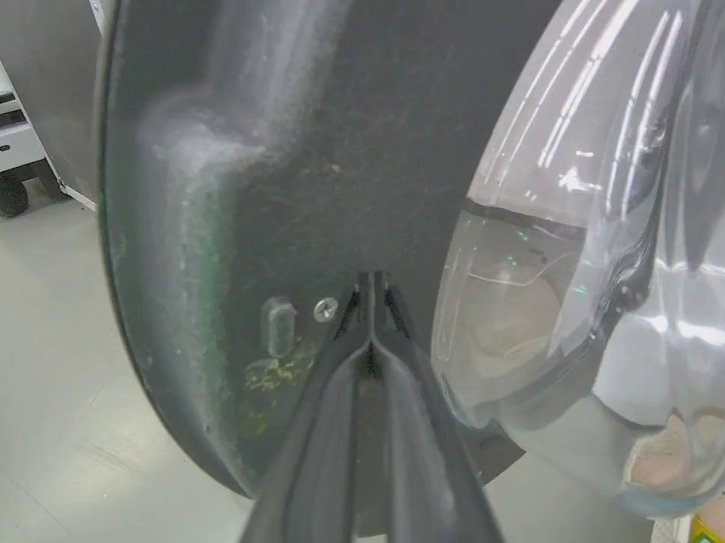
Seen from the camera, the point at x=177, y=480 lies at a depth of 62cm.
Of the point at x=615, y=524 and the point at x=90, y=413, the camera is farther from the point at x=90, y=413.
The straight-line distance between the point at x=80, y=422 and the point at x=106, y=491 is 16cm.
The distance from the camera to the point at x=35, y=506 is 59cm.
